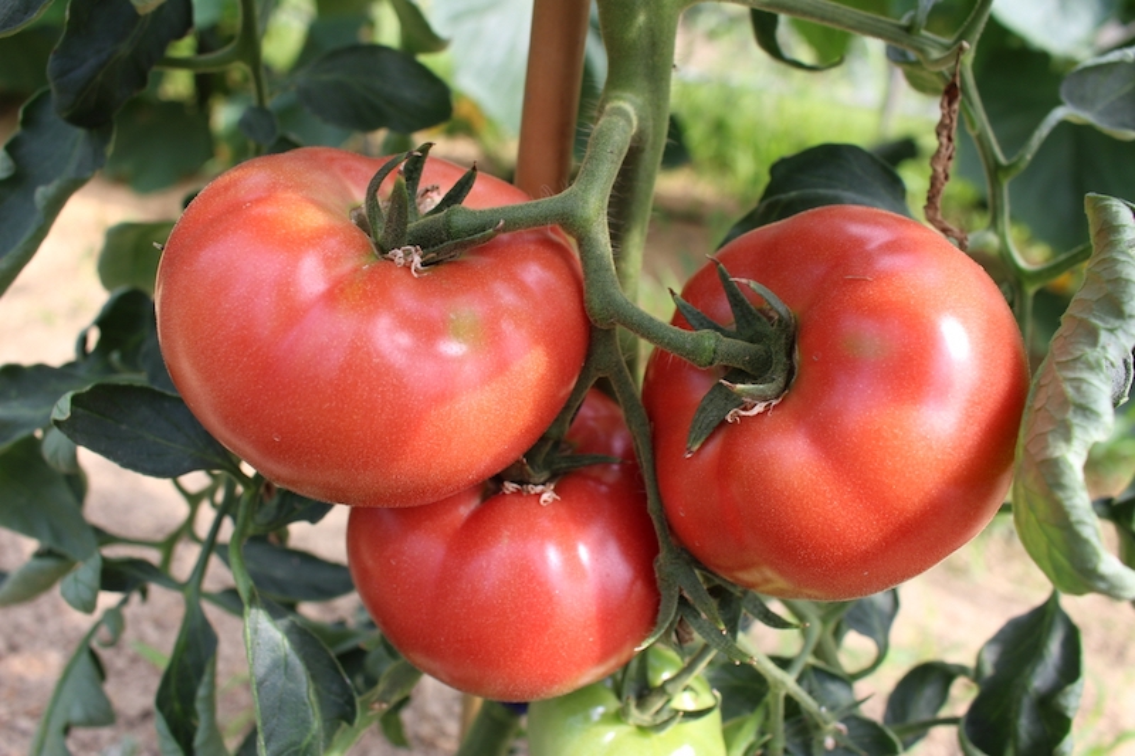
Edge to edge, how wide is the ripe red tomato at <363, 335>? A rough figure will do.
9 centimetres.

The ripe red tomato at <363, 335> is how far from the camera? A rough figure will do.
29 centimetres.

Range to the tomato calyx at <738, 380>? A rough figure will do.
33 centimetres.

